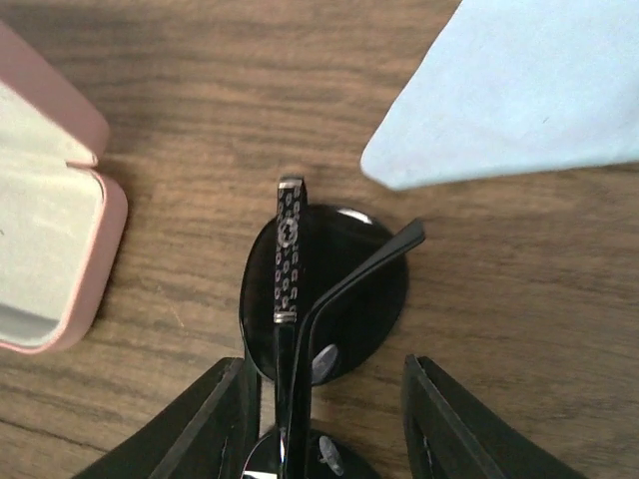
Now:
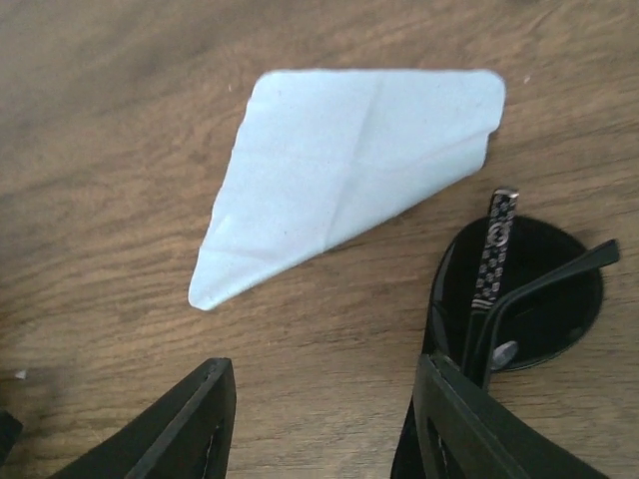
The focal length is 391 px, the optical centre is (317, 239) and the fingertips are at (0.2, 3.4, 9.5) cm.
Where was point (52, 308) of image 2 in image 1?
[125, 116]
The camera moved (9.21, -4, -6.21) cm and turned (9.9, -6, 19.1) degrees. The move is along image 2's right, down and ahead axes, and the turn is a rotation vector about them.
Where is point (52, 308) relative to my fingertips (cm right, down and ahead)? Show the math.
In image 1: (125, 116)
Lens distortion: small
Without the rotation = (125, 116) rotated by (-9.9, 6, -19.1) degrees = (160, 247)
Parallax in x = 160 − 52 = 108 px
Pixels from centre = 160 − 317 = -157 px
Depth = (focal length × move right − pixels from centre × move ahead) / parallax = (391 × 9.21 − (-157) × (-6.21)) / 108 = (3601.11 − 974.97) / 108 = 2626.14 / 108 = 24.3 cm
Right of the camera ≈ -16.7 cm
Down from the camera ≈ 4.4 cm
From the fingertips = (right, down, depth) − fingertips = (-16.7, 4.4, 24.3) − (0.2, 3.4, 9.5) = (-16.9, 1.0, 14.8) cm
Would the fingertips close on that exact spot? no
